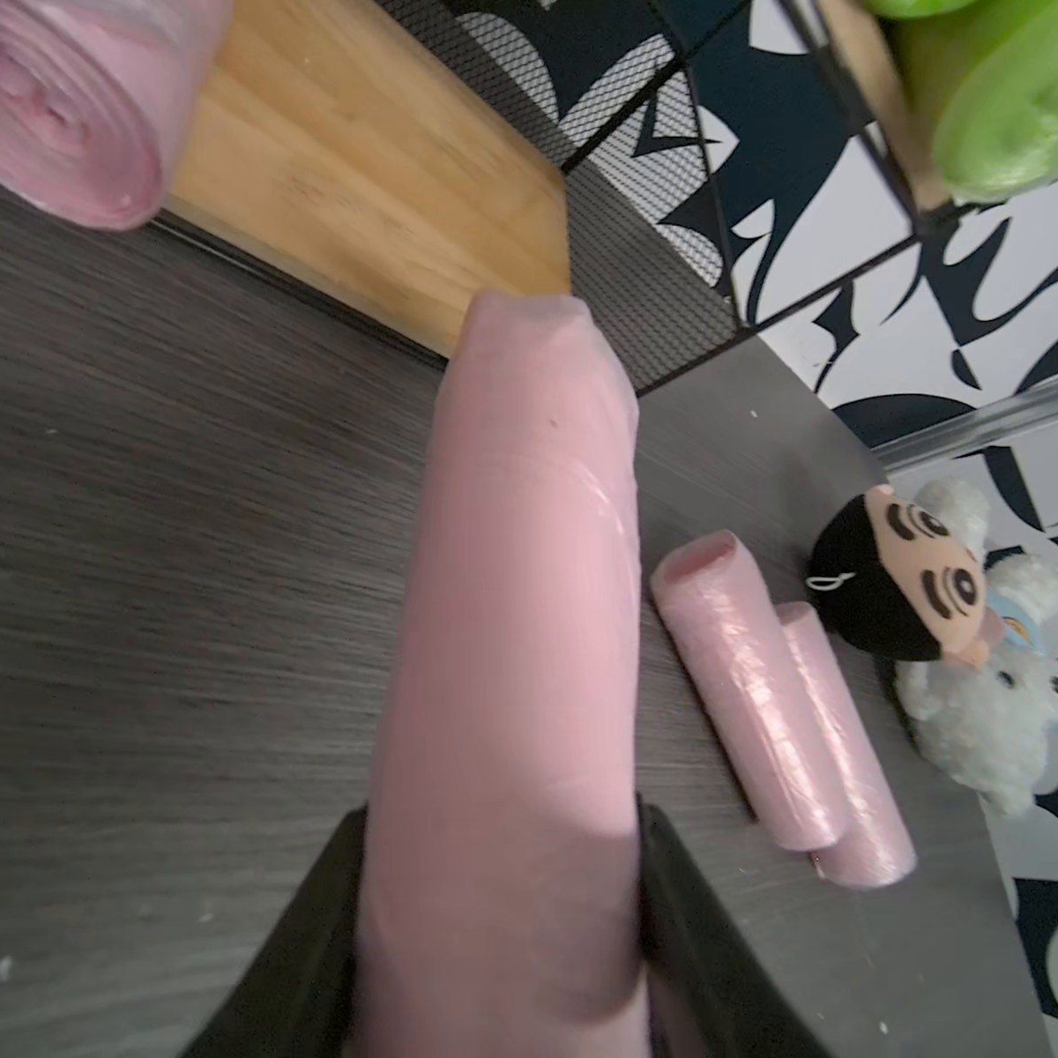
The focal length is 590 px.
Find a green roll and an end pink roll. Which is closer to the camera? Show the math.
Green roll: pixel (1030, 78), depth ≈ 13.2 cm
End pink roll: pixel (706, 582), depth ≈ 27.4 cm
Comparison: 13.2 < 27.4
Closer: green roll
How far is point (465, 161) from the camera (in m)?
0.275
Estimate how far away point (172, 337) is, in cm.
17.2
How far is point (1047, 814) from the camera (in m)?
0.626
